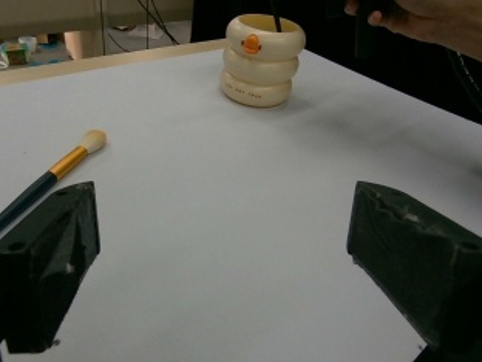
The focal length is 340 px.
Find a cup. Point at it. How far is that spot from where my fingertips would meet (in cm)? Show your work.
Where the fingertips would meet: pixel (226, 198), depth: about 11.4 cm
Cup: pixel (261, 50), depth: about 40.4 cm
Forward = object depth - fingertip depth = 40.4 - 11.4 = 29.0 cm
Right of the fingertips: about 6.8 cm
Down from the fingertips: about -16.0 cm
Total distance = sqrt(forward^2 + right^2 + down^2) = sqrt(29.0^2 + 6.8^2 + (-16.0)^2) = 33.8 cm
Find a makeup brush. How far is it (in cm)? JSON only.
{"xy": [95, 140], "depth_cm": 34.3}
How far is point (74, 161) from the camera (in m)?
0.322
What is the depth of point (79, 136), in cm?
36.8
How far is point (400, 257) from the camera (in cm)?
7.7
